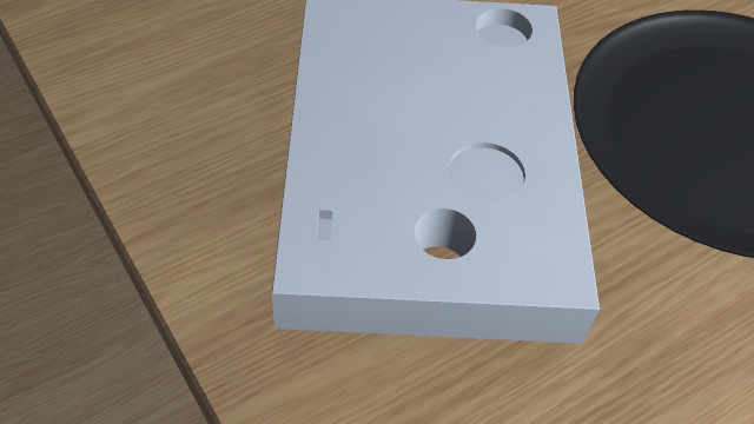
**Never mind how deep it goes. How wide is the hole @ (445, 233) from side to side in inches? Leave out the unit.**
1.1

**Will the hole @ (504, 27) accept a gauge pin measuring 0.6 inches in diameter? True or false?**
true

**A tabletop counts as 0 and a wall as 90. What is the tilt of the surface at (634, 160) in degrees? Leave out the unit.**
0

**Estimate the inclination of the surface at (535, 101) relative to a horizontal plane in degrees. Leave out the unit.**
0

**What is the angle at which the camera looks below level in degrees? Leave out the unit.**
53

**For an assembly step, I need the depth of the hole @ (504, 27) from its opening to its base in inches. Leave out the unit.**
0.4

